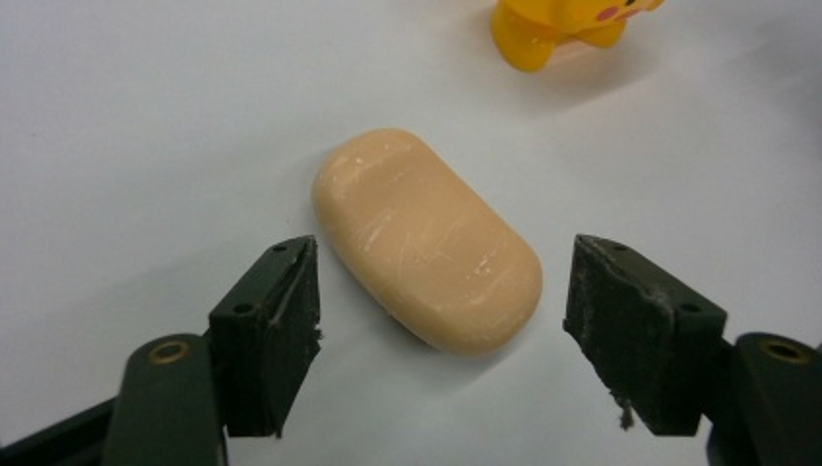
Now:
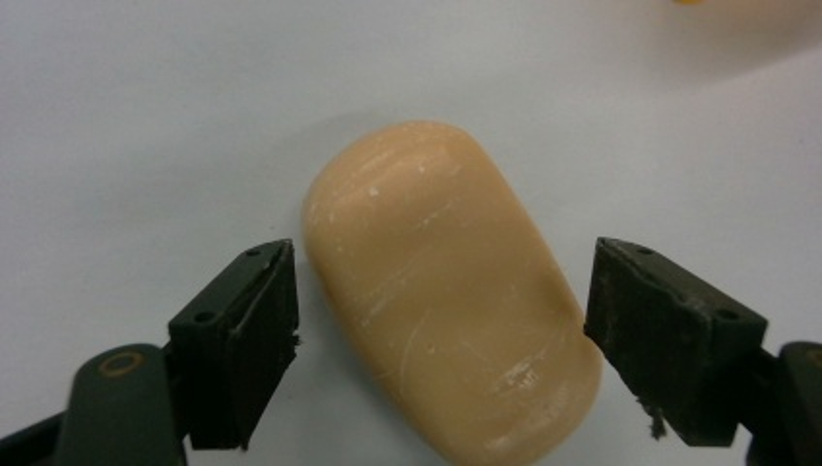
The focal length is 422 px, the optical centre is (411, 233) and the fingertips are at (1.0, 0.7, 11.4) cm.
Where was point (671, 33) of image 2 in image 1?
[527, 87]
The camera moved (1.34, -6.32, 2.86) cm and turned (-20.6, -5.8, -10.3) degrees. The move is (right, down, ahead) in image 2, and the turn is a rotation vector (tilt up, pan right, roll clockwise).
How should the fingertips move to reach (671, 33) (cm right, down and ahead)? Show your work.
Match in image 1: (527, 87)
Lens distortion: small
Without the rotation = (527, 87) rotated by (20.6, 5.8, 10.3) degrees = (654, -91)
Parallax in y = -91 - 33 = -124 px
Pixels from centre = -91 - 233 = -324 px
Depth = (focal length × move down - pixels from centre × move ahead) / parallax = (422 × (-6.32) - (-324) × 2.86) / (-124) = (-2667.04 - (-926.64)) / (-124) = -1740.4 / (-124) = 14.0 cm
Right of the camera = (x - centre x) × depth / focal length = (671 - 411) × 14.0 / 422 = 8.6 cm
Down from the camera = (y - centre y) × depth / focal length = (33 - 233) × 14.0 / 422 = -6.6 cm
Offset = (right, down, depth) - fingertips = (8.6, -6.6, 14.0) - (1.0, 0.7, 11.4) = (7.6, -7.3, 2.6) cm
Is that point where the fingertips would close? no
